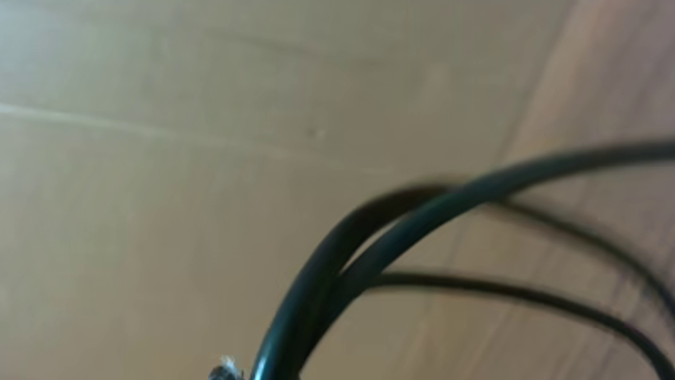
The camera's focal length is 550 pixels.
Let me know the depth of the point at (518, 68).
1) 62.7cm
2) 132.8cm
1
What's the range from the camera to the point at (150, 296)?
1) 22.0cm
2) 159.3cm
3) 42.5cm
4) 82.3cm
4
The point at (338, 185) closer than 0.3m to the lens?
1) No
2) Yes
1
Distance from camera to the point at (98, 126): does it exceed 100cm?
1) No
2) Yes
1
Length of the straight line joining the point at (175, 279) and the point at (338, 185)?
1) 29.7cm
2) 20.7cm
1
